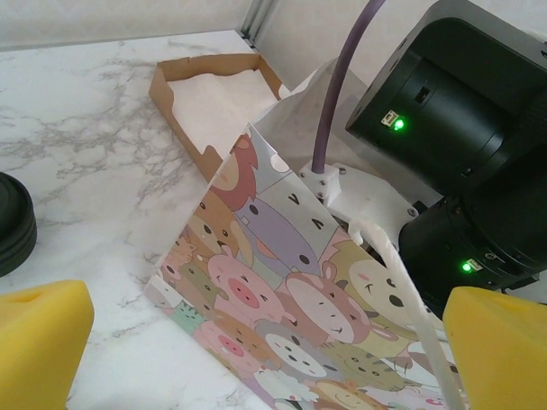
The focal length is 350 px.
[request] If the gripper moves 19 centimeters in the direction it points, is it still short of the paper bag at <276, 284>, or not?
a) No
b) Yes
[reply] a)
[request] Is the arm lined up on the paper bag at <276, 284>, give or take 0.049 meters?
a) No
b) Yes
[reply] a)
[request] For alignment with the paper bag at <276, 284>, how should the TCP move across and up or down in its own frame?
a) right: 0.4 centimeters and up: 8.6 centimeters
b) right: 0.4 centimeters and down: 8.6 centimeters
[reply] b)
